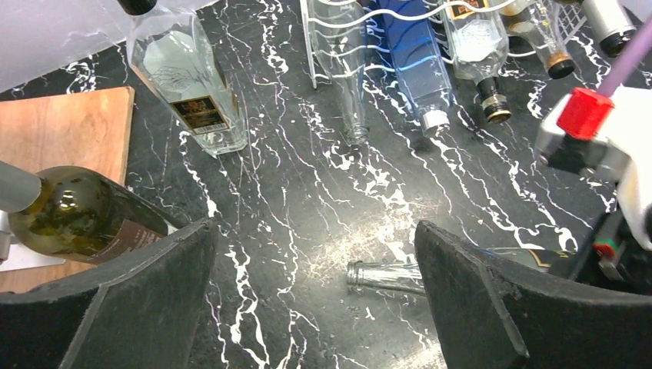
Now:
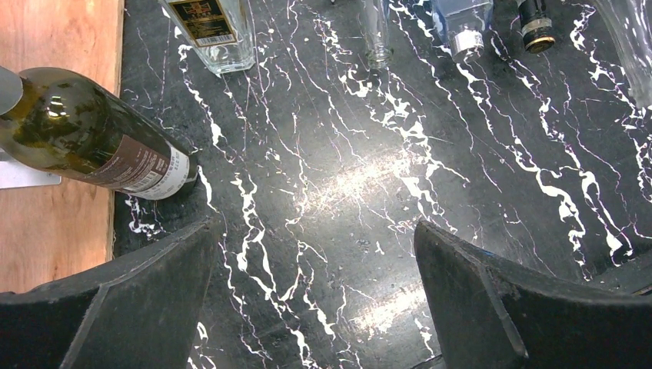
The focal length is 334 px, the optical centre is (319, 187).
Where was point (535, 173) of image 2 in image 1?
[513, 232]
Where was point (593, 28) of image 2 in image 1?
[546, 99]
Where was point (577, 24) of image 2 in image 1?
[532, 96]
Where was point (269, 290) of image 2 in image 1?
[262, 363]
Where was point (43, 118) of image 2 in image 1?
[56, 210]
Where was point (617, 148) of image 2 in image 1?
[587, 204]
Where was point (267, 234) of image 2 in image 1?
[259, 304]
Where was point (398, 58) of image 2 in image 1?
[376, 133]
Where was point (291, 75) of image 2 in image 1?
[279, 153]
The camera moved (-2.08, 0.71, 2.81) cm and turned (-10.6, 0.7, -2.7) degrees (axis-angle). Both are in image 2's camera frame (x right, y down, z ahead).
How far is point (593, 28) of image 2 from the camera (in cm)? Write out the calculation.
Same point in image 1: (546, 99)
Lens distortion: small
Corrected for the turn = (546, 99) rotated by (10.6, -0.7, 2.7) degrees = (560, 42)
Parallax in x = 560 - 593 = -33 px
Pixels from centre = 560 - 319 = 241 px
Depth = (focal length × move right - pixels from centre × move ahead) / parallax = (334 × (-2.08) - 241 × 2.81) / (-33) = (-694.72 - 677.21) / (-33) = -1371.93 / (-33) = 41.6 cm
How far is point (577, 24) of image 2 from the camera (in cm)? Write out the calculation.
Same point in image 1: (532, 96)
Lens distortion: small
Corrected for the turn = (532, 96) rotated by (10.6, -0.7, 2.7) degrees = (546, 37)
Parallax in x = 546 - 577 = -31 px
Pixels from centre = 546 - 319 = 227 px
Depth = (focal length × move right - pixels from centre × move ahead) / parallax = (334 × (-2.08) - 227 × 2.81) / (-31) = (-694.72 - 637.87) / (-31) = -1332.59 / (-31) = 43.0 cm
